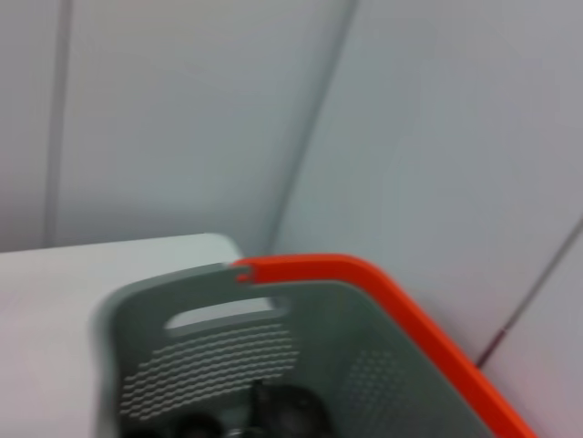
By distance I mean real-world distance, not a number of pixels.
- point-to-point distance pixel 440,391–pixel 124,343: 25 cm
- farther object (the bin at 229,355 | pixel 182,91): pixel 182,91
- pixel 135,400 depth from viewpoint: 47 cm
- pixel 178,389 distance from the bin at 229,355: 5 cm
